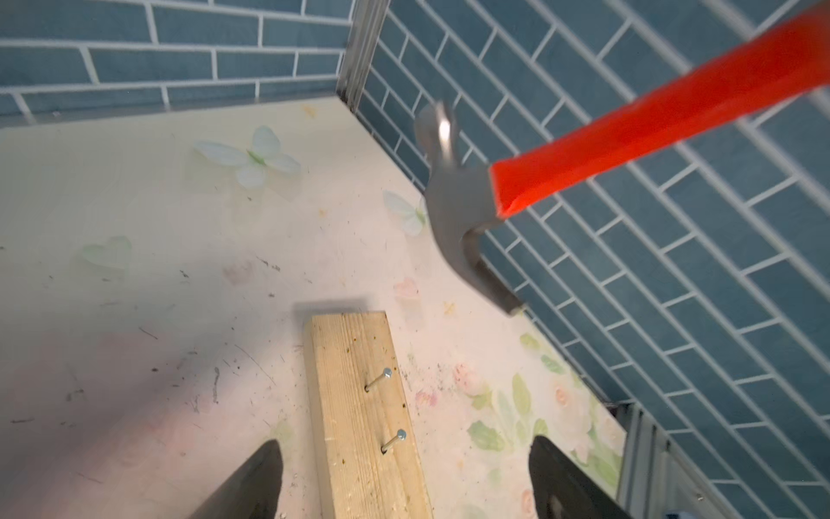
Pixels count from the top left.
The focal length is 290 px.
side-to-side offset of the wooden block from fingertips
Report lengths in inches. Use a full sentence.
The side-to-side move that centers the gripper on the wooden block is 1.1 inches left.
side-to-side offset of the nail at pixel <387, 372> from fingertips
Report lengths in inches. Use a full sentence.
The side-to-side move that centers the gripper on the nail at pixel <387, 372> is 0.7 inches left.
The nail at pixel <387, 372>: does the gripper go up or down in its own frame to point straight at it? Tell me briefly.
You'd move down.
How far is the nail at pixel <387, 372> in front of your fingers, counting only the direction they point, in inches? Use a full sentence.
In the pointing direction, the distance still to close between the jaws and the nail at pixel <387, 372> is 5.7 inches.
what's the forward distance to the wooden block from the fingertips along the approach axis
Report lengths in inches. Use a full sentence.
The approach-axis offset between the TCP and the wooden block is 3.1 inches.
